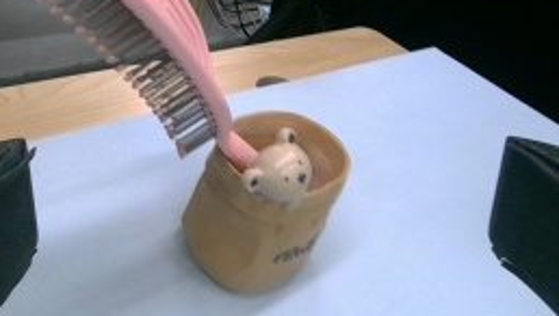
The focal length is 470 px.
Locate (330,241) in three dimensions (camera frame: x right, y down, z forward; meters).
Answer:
(0.032, 0.055, 0.325)

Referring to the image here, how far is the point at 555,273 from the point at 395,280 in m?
0.241

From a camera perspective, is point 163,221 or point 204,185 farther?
point 163,221

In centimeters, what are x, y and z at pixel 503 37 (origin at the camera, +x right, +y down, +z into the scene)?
(57.9, -31.7, 130.0)

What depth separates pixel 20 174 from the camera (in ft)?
0.255

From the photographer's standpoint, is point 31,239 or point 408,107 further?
point 408,107

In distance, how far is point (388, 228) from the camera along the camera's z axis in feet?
1.154

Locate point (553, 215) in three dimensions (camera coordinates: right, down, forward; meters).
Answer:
(0.044, 0.009, 0.083)

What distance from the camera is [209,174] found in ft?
0.817

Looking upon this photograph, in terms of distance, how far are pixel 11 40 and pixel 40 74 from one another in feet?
0.709

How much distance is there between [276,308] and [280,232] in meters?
0.056

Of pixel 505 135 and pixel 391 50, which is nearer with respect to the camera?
pixel 505 135

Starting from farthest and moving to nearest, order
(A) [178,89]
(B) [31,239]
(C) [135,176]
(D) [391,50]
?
(D) [391,50] > (C) [135,176] > (A) [178,89] > (B) [31,239]

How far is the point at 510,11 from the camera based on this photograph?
1273 mm

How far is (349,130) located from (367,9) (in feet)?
4.163

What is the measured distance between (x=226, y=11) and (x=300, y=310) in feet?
5.637

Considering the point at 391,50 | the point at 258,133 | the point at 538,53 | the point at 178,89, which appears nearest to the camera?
the point at 178,89

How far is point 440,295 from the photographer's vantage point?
1.049 ft

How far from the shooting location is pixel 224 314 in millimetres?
261

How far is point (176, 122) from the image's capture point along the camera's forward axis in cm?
17.5

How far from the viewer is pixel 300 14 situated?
1.525 metres

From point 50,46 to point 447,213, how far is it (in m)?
1.434

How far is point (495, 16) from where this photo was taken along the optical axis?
1.307 metres
